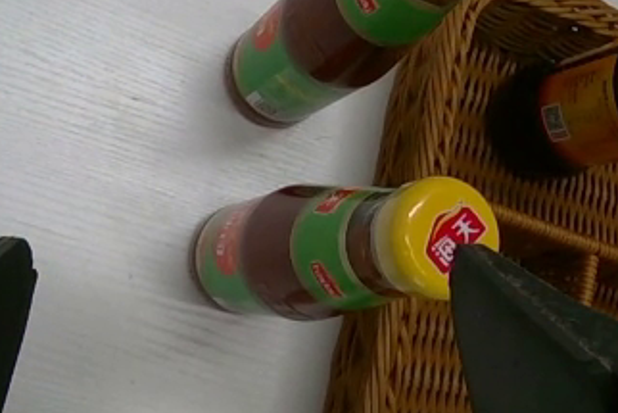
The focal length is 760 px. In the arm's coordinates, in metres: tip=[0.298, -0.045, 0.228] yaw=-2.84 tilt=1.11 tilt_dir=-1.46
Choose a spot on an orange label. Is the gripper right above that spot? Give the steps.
Orange label: pixel (578, 110)
Going straight down, the gripper lands at: (87, 292)
Error right in the picture ≈ 0.212 m
Error up in the picture ≈ 0.087 m
Picture right, in the arm's axes = (cos(yaw), sin(yaw)) = (cos(-2.84), sin(-2.84)) = (-0.955, -0.297)
Picture up, in the arm's axes = (-sin(yaw), cos(yaw)) = (0.297, -0.955)
Move = error right × picture right + error up × picture up = 0.212 × (-0.955, -0.297) + 0.087 × (0.297, -0.955) = (-0.177, -0.146) m
Goal = tip + move = (0.298, -0.045) + (-0.177, -0.146) = (0.121, -0.191) m
Length of the move = √((-0.177)² + (-0.146)²) = 0.229 m
Lined up (within 0.02 m)? 0.229 ≥ 0.02, so no
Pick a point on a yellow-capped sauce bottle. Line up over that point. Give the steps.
Yellow-capped sauce bottle: pixel (352, 14)
Going straight down, the gripper lands at: (87, 292)
Error right in the picture ≈ 0.069 m
Error up in the picture ≈ 0.095 m
Picture right, in the arm's axes = (cos(yaw), sin(yaw)) = (cos(-2.84), sin(-2.84)) = (-0.955, -0.297)
Picture up, in the arm's axes = (-sin(yaw), cos(yaw)) = (0.297, -0.955)
Move = error right × picture right + error up × picture up = 0.069 × (-0.955, -0.297) + 0.095 × (0.297, -0.955) = (-0.038, -0.111) m
Goal = tip + move = (0.298, -0.045) + (-0.038, -0.111) = (0.260, -0.156) m
Length of the move = √((-0.038)² + (-0.111)²) = 0.117 m
Already lined up (within 0.02 m)? 0.117 ≥ 0.02, so no
